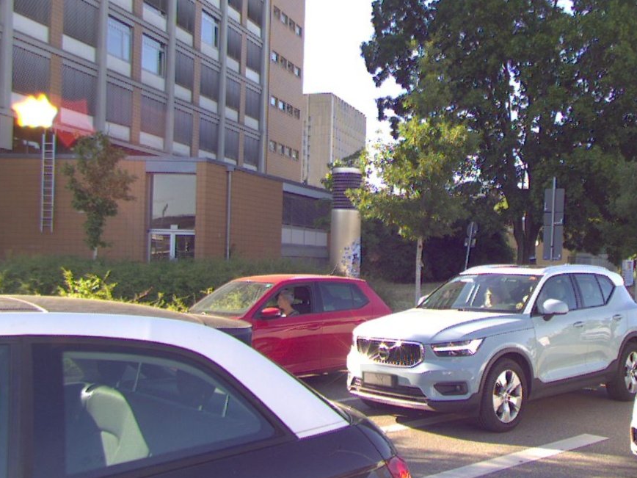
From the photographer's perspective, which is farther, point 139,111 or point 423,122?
point 139,111

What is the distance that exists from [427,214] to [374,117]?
8.26 feet

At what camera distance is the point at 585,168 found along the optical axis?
104 feet

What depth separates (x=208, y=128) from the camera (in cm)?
5182

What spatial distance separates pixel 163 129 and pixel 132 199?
19.2 m

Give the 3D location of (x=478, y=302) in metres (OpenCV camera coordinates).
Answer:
(1.73, 0.65, 7.76)

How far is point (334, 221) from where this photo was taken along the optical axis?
22592 mm

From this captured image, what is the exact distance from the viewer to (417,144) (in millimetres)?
15081

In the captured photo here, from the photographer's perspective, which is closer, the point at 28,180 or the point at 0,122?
the point at 28,180

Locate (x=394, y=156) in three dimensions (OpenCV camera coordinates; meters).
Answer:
(1.65, -1.71, 15.64)

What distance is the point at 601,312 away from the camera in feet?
27.2

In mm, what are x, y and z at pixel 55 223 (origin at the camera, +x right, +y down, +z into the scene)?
(-10262, -547, 29072)

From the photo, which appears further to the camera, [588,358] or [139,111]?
[139,111]

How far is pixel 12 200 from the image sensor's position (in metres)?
29.6

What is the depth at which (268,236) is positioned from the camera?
32.0 meters

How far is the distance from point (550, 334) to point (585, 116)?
89.7ft

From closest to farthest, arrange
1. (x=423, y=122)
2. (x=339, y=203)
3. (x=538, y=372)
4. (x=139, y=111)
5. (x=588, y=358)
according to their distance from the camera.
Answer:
(x=538, y=372) → (x=588, y=358) → (x=423, y=122) → (x=339, y=203) → (x=139, y=111)

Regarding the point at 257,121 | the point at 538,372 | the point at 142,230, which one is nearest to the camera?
the point at 538,372

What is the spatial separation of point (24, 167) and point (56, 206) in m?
2.05

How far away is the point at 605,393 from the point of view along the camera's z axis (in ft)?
29.6

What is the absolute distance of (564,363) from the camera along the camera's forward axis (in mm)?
7737

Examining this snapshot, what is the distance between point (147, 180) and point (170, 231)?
2094mm

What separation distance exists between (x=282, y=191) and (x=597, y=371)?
2584cm
